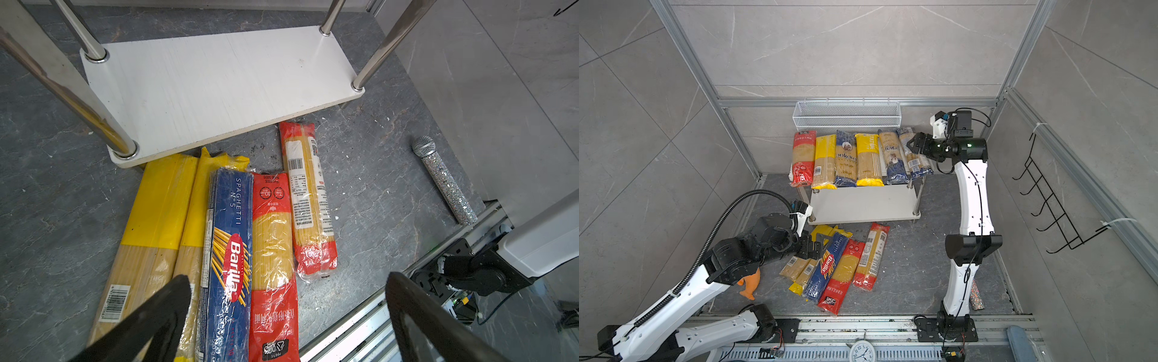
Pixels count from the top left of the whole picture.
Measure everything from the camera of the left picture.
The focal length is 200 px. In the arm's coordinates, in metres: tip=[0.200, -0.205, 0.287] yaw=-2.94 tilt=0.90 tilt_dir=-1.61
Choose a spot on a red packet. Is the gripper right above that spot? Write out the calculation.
Red packet: at (272, 250)
Going straight down, the gripper lands at: (242, 272)
Error right in the picture ≈ 0.047 m
Error up in the picture ≈ 0.029 m
Picture right, in the arm's axes = (cos(yaw), sin(yaw)) = (cos(-2.94), sin(-2.94)) = (-0.980, -0.200)
Picture up, in the arm's axes = (-sin(yaw), cos(yaw)) = (0.200, -0.980)
Move = error right * picture right + error up * picture up = 0.047 * (-0.980, -0.200) + 0.029 * (0.200, -0.980) = (-0.040, -0.038) m
New position = tip + move = (0.200, -0.205) + (-0.040, -0.038) = (0.160, -0.243) m
Length of the move = sqrt((-0.040)^2 + (-0.038)^2) = 0.055 m
Lined up (within 0.02 m)? 0.055 >= 0.02, so no
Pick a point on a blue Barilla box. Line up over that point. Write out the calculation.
Blue Barilla box: at (231, 250)
Going straight down, the gripper lands at: (242, 272)
Error right in the picture ≈ -0.019 m
Error up in the picture ≈ 0.027 m
Picture right, in the arm's axes = (cos(yaw), sin(yaw)) = (cos(-2.94), sin(-2.94)) = (-0.980, -0.200)
Picture up, in the arm's axes = (-sin(yaw), cos(yaw)) = (0.200, -0.980)
Move = error right * picture right + error up * picture up = -0.019 * (-0.980, -0.200) + 0.027 * (0.200, -0.980) = (0.024, -0.023) m
New position = tip + move = (0.200, -0.205) + (0.024, -0.023) = (0.224, -0.228) m
Length of the move = sqrt(0.024^2 + (-0.023)^2) = 0.033 m
Lined up to begin with (within 0.02 m)? 0.033 >= 0.02, so no
